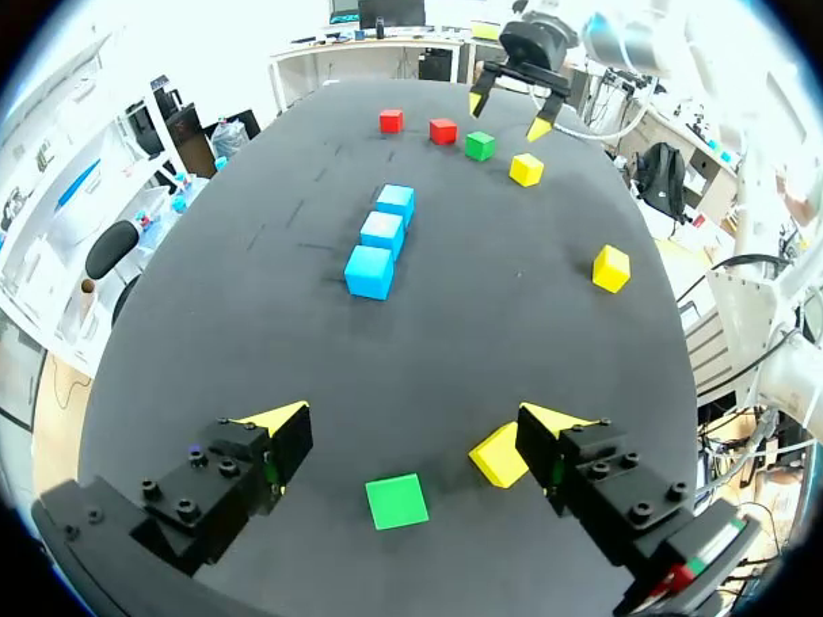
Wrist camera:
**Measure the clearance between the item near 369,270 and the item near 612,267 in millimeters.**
194mm

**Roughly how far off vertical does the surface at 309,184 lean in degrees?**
90 deg

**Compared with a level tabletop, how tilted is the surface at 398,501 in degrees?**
1 deg

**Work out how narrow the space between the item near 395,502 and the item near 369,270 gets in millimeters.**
133mm

